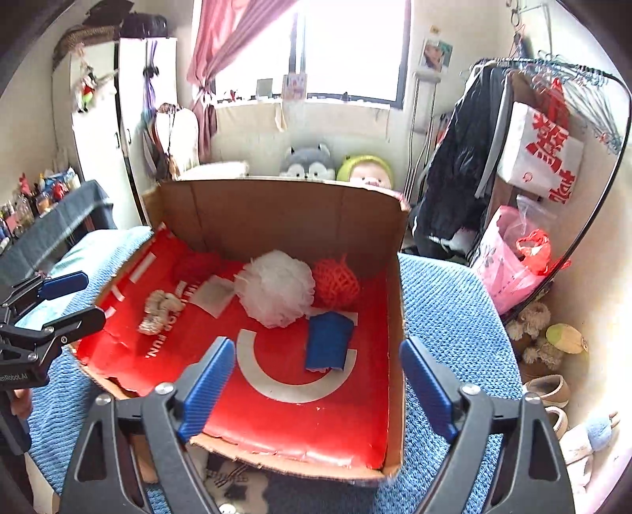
In this photo, of the spot at pixel <518, 354> and the spot at pixel <432, 462>, the one closer to the camera is the spot at pixel <432, 462>.
The spot at pixel <156, 353> and the spot at pixel <394, 399> differ in depth, and the closer of them is the spot at pixel <394, 399>.
Along the camera's viewing axis, the spot at pixel <150, 326> is 24.1 cm out.
Straight-line distance, the spot at pixel <518, 354> to the spot at pixel <497, 163>: 73.2 cm.
The depth of the spot at pixel <497, 163> is 67.1 cm.
From the viewpoint of this photo, the spot at pixel <210, 380> is 8.1 cm away.
The actual distance between the spot at pixel <394, 399> and the spot at pixel <210, 380> is close to 15.6 cm.
